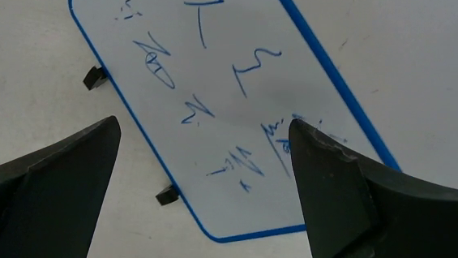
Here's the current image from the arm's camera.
Input: Given the gripper's current pointing direction, how far ahead of the fingertips is the whiteboard @ x=211, y=57?
A) 25 mm
B) 91 mm
C) 48 mm
D) 13 mm
Output: B)
Input: Work out how far left or right the whiteboard @ x=211, y=57 is from the claw.
Output: Right: 2 mm
